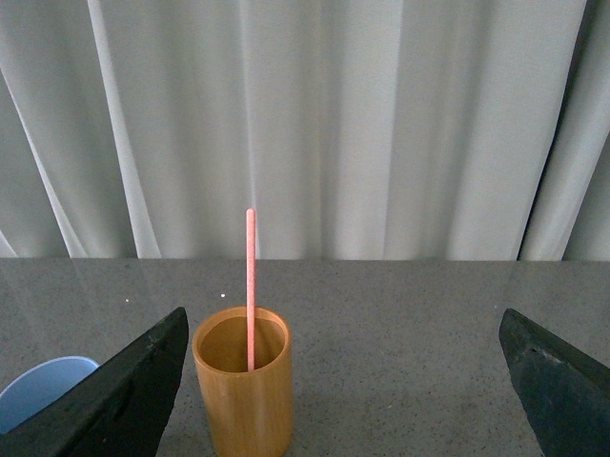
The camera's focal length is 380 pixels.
greater camera distance (point 362,402, point 410,347) ... point 410,347
camera depth of point 335,216 ... 24.5 inches
closer to camera (point 247,376 vs point 521,36) ... point 247,376
depth to point 53,208 ... 23.6 inches
point 593,302 distance from lens ... 21.4 inches
point 521,36–point 335,216 distance ... 13.8 inches
